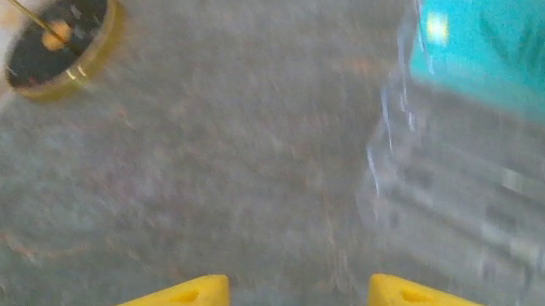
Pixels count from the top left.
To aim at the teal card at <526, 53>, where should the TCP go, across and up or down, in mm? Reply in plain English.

To aim the arm at the teal card at <526, 53>, jog it 101 mm right and 24 mm up.

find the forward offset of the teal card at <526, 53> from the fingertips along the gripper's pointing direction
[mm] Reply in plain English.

Depth-wise, along the approach, the teal card at <526, 53> lies in front of the fingers by 116 mm.

